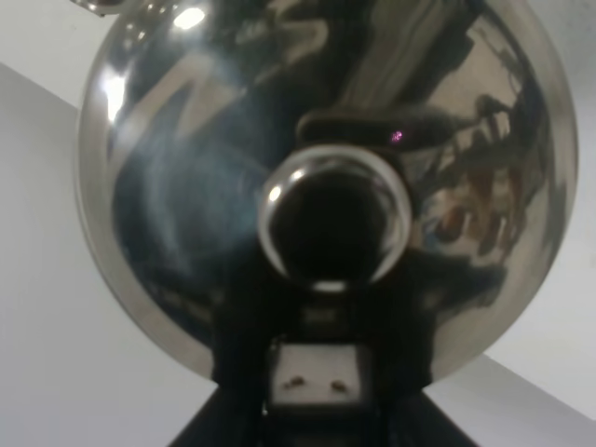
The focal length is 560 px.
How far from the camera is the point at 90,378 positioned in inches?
17.40

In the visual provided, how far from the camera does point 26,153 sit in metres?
0.490

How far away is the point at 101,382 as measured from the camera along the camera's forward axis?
44.2 centimetres

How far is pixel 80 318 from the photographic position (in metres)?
0.455

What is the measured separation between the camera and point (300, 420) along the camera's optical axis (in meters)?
0.088

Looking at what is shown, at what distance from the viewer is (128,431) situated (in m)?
0.436

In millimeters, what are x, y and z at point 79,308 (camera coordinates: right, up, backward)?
(-179, -66, -458)

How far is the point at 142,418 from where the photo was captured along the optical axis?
440 millimetres

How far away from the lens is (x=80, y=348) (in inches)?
17.59

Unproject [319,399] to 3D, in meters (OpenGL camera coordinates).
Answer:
(0.003, -0.029, -0.096)

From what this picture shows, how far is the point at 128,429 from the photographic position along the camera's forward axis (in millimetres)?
436
